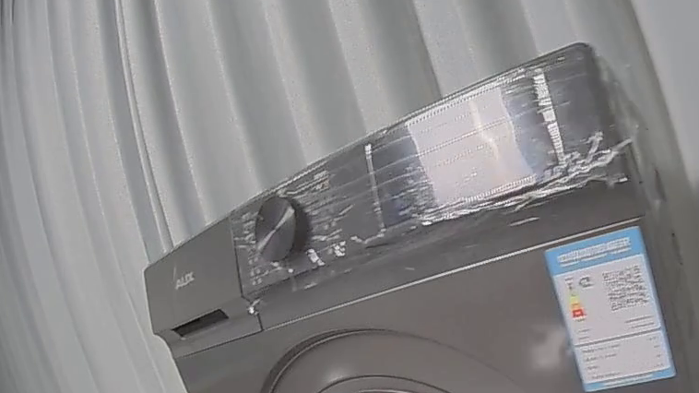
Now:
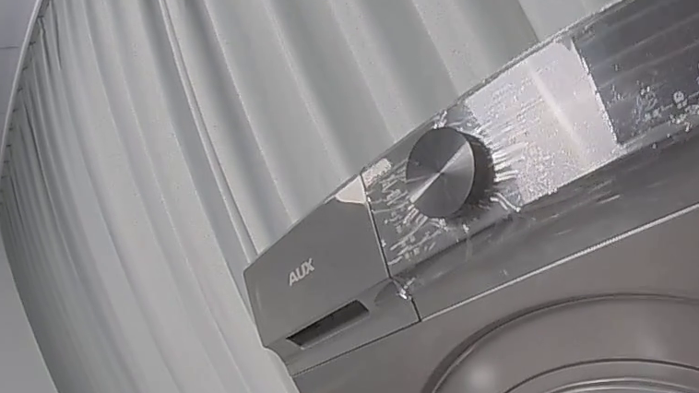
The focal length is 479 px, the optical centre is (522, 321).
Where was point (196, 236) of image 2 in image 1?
[117, 211]
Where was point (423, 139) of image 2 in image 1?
[268, 201]
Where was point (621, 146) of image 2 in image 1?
[392, 227]
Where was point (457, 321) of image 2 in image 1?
[287, 334]
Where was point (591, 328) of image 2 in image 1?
[373, 352]
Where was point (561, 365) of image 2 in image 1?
[356, 376]
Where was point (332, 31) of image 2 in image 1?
[263, 42]
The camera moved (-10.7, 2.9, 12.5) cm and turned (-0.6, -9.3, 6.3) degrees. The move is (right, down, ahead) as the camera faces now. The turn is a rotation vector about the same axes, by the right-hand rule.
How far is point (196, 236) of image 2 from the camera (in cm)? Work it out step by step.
In image 1: (117, 211)
Lens distortion: too large to triangulate
Depth ≈ 126.5 cm
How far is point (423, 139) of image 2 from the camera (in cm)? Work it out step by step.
In image 1: (268, 201)
Lens distortion: too large to triangulate
Depth ≈ 30.0 cm
